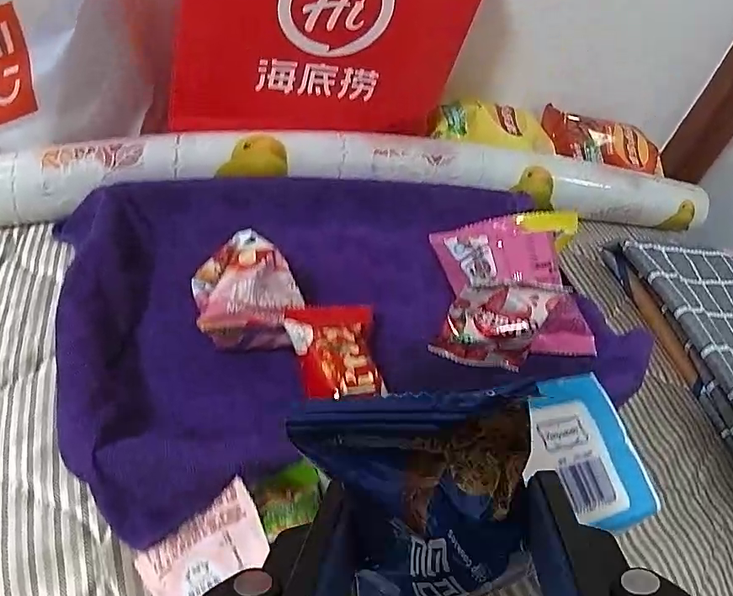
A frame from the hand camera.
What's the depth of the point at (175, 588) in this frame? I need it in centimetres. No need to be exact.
18 centimetres
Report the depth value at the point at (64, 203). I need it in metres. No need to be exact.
0.32 metres
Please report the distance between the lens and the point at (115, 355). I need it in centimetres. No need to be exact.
26 centimetres
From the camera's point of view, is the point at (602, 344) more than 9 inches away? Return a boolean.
true
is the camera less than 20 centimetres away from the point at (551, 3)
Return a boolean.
false
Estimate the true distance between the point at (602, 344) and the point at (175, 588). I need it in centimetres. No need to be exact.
31 centimetres
